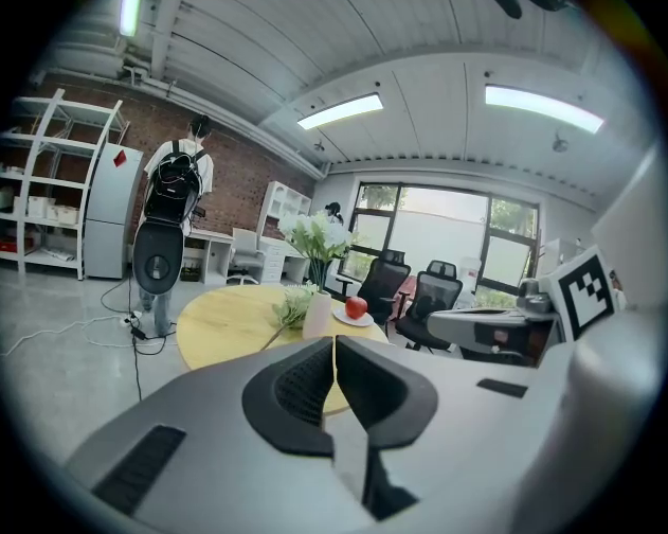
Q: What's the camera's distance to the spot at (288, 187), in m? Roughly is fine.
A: 3.1
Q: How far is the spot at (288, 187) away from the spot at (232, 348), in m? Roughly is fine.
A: 3.4
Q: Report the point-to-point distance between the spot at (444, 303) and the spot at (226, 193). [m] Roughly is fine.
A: 3.4
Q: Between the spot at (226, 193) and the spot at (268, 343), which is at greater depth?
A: spot at (226, 193)
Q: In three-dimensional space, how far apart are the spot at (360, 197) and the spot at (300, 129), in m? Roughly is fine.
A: 1.8
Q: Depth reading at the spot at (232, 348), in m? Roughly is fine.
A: 0.3
